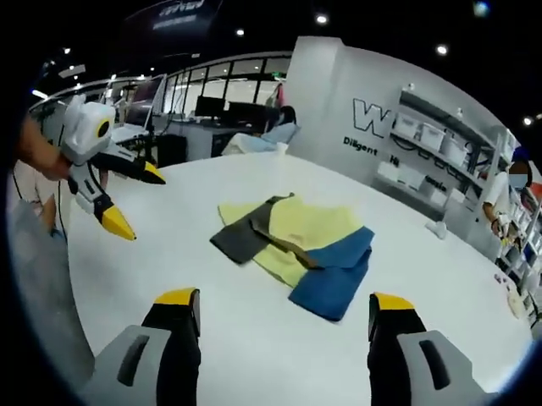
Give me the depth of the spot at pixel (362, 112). about 211.8 centimeters
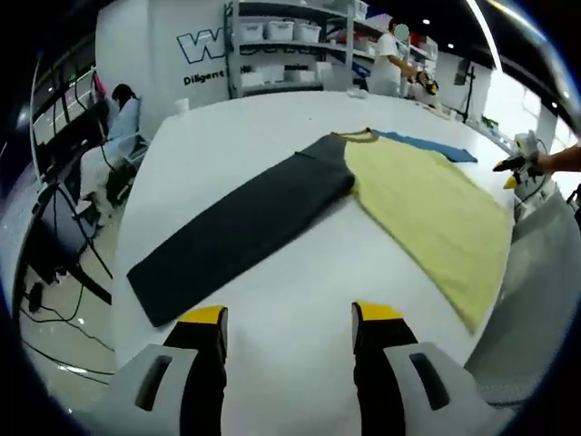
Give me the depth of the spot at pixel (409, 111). about 87.1 centimeters
